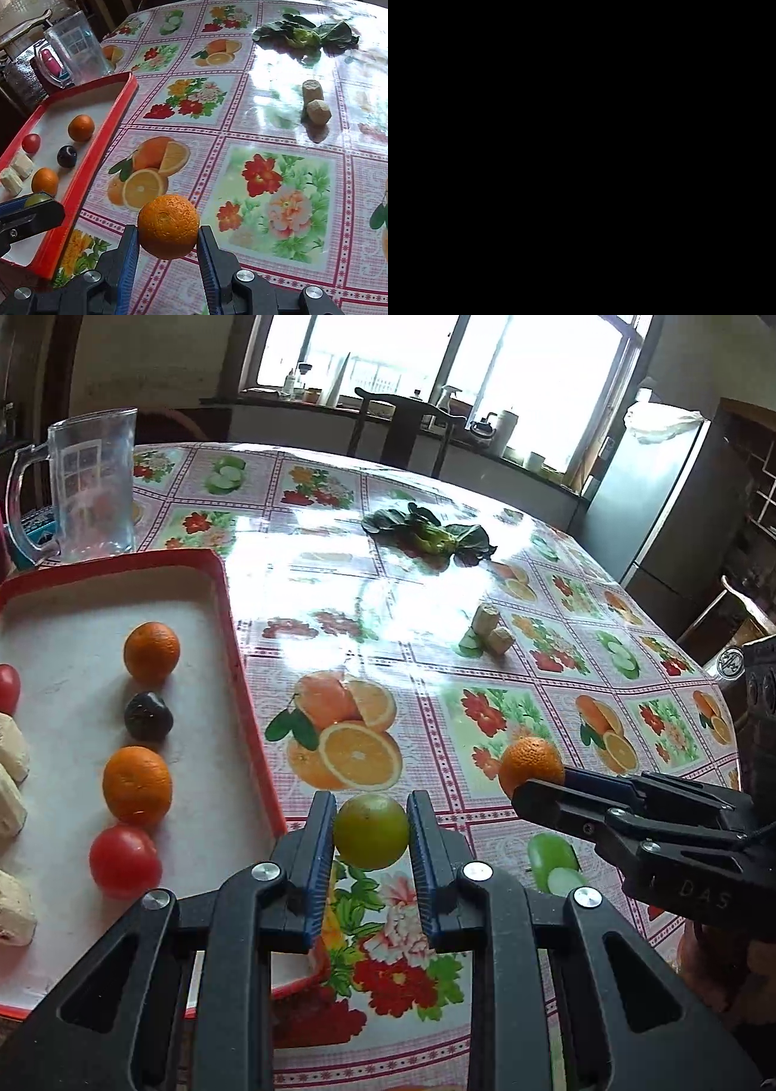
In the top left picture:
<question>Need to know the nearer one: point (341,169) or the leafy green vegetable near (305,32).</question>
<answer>Point (341,169).</answer>
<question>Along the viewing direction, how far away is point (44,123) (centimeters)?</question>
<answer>36.5 cm.</answer>
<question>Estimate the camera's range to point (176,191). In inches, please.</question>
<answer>7.9 in.</answer>
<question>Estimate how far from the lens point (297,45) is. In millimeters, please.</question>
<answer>306 mm.</answer>
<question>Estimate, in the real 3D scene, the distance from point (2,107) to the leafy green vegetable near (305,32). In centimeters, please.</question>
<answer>128.8 cm.</answer>
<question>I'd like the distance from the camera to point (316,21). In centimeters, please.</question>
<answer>34.2 cm.</answer>
